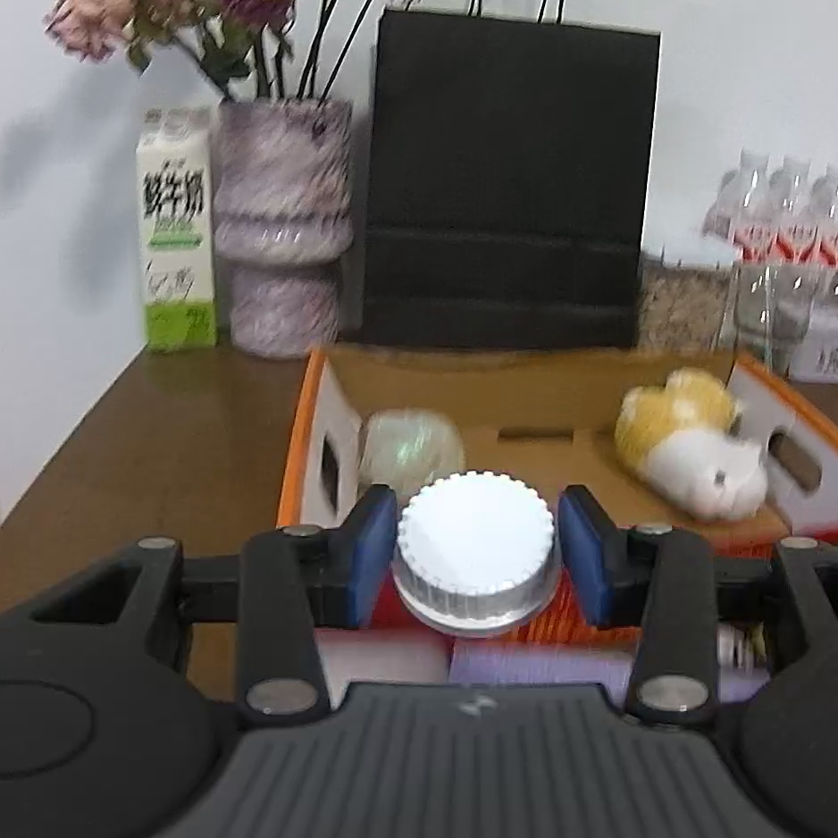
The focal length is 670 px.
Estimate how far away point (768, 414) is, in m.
0.46
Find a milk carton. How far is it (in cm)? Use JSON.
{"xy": [177, 249], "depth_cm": 59.1}
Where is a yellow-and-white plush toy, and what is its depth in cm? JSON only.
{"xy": [691, 454], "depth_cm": 41.3}
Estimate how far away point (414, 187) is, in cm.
58.3
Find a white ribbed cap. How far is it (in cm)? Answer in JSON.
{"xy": [477, 557], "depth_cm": 12.5}
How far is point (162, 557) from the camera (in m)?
0.09
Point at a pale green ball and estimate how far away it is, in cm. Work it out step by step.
Pixel: (409, 449)
Edges: (360, 456), (465, 456)
Apparent span = 465 − 360 = 105 px
Physical span ≈ 6.4 cm
Distance from the camera = focal length × physical span ÷ apparent span = 670 × 6.4 ÷ 105 = 40.8 cm
